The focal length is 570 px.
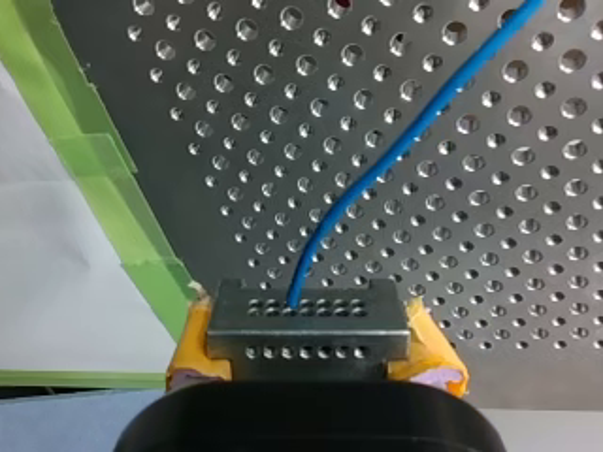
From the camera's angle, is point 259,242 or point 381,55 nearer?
point 381,55

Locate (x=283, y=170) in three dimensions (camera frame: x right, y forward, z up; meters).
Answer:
(-0.009, 0.286, 0.028)

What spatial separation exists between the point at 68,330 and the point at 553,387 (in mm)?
350

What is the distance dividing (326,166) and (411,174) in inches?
1.59

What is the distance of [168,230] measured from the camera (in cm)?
33.2

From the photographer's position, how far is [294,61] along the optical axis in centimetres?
24.1

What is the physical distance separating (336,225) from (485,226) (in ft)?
0.24

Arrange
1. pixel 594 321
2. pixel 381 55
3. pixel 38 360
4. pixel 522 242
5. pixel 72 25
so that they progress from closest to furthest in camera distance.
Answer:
pixel 381 55 → pixel 72 25 → pixel 522 242 → pixel 594 321 → pixel 38 360

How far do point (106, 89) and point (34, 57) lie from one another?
0.04m

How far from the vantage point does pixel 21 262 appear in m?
0.39

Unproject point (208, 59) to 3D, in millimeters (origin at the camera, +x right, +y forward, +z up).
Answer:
(-41, 250, 73)

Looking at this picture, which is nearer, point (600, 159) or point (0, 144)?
point (600, 159)

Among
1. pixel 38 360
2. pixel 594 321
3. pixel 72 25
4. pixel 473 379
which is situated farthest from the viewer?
pixel 38 360

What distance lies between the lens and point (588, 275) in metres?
0.28

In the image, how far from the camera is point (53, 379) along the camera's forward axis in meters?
0.52

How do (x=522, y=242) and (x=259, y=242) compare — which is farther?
(x=259, y=242)

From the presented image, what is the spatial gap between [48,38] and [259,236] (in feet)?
0.46

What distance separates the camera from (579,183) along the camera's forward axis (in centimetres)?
25.3

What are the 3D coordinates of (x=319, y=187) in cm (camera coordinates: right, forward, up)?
(0.9, 28.4, 1.9)

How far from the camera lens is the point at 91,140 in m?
0.30

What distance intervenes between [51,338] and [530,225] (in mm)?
374

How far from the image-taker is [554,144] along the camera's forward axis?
0.788ft

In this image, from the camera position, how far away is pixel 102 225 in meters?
0.34
